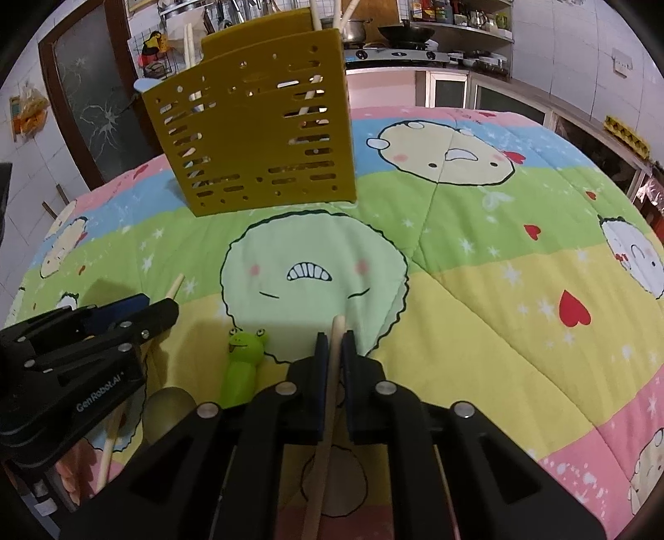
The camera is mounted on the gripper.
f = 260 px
depth to point [307, 183]: 18 cm
point [168, 258] z-depth: 18 cm
point [432, 453] observed depth: 5 cm
